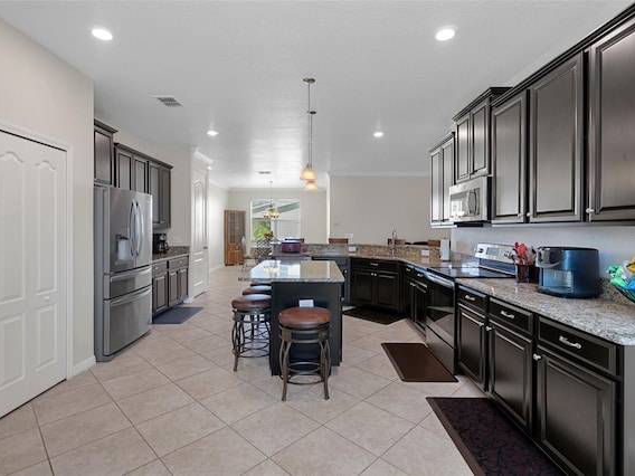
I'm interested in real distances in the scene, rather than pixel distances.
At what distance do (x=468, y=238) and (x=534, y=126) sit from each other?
6.28ft

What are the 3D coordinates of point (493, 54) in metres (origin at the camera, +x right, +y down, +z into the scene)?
(1.48, -1.55, 2.75)

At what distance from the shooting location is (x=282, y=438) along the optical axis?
2.15m

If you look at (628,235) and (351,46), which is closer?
(628,235)

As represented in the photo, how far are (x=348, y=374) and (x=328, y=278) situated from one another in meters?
1.01

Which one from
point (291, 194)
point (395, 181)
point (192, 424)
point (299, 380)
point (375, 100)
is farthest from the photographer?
point (291, 194)

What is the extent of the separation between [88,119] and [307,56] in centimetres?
226

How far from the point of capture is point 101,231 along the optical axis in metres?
3.35

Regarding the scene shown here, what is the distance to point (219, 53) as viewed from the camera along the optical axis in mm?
2766

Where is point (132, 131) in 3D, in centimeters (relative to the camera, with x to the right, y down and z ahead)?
(-287, -166, 508)

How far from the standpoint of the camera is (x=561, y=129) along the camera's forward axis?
7.15ft

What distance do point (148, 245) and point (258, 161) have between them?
365 centimetres

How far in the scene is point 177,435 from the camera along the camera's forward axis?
2.18 meters

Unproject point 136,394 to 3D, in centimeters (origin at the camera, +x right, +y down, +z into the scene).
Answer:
(-150, 131, 272)

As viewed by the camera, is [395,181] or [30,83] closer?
[30,83]

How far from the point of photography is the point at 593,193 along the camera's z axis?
6.36 feet

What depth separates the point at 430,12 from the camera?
7.27ft

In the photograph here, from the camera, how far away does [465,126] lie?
351 cm

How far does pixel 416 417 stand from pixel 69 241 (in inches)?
129

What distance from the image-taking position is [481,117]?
126 inches

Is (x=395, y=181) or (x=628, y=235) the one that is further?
(x=395, y=181)

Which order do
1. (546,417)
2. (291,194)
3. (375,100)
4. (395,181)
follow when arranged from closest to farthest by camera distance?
1. (546,417)
2. (375,100)
3. (395,181)
4. (291,194)

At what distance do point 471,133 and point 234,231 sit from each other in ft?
32.3
